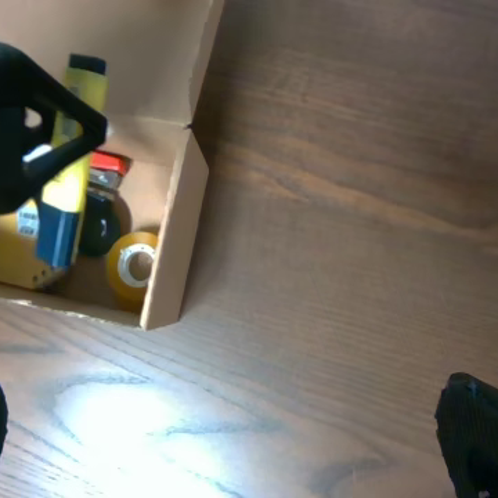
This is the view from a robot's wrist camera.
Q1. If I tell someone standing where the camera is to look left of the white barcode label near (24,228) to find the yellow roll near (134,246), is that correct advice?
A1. no

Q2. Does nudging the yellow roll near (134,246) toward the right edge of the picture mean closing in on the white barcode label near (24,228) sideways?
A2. no

